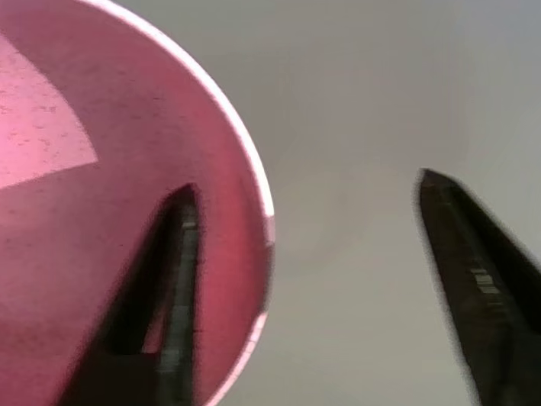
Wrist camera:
Query: For point 322,2 and point 341,347, whose distance to the camera is larger?
Result: Given point 322,2 and point 341,347, the farther one from the lens is point 341,347.
Query: For point 433,90 and point 393,336, whose distance to the camera is larger?
Result: Given point 433,90 and point 393,336, the farther one from the lens is point 393,336.
Query: How distant is point 382,194 from point 433,90, in inches?
Result: distance from point 433,90 to point 382,194 is roughly 2.2 inches
